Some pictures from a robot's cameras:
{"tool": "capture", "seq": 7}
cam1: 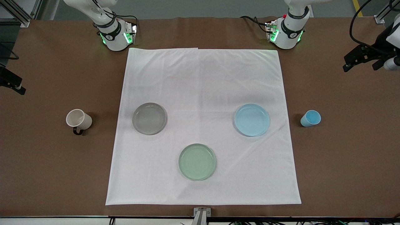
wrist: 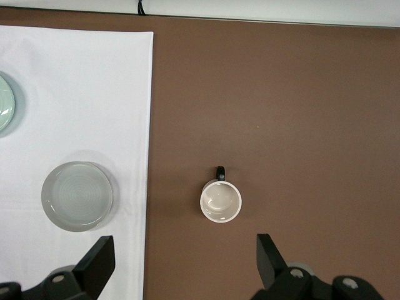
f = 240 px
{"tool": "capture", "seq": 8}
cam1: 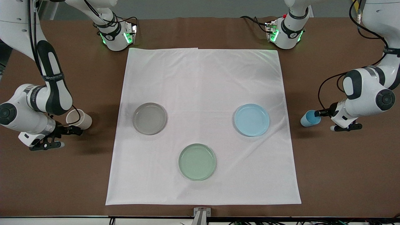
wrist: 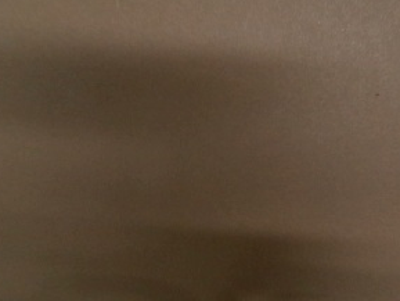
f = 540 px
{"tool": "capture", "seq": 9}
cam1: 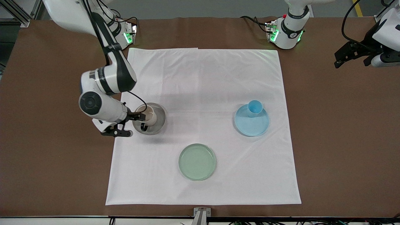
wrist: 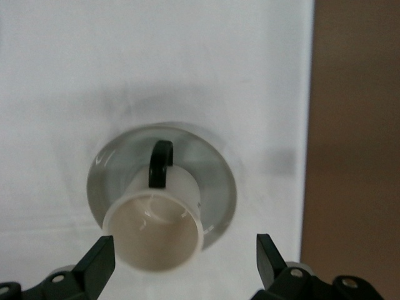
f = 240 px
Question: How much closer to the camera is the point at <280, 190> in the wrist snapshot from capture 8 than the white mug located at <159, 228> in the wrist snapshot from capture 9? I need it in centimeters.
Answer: 7.8

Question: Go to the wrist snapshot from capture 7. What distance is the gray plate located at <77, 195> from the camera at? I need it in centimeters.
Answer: 63.1

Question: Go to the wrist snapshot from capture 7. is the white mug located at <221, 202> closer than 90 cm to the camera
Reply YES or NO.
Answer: YES

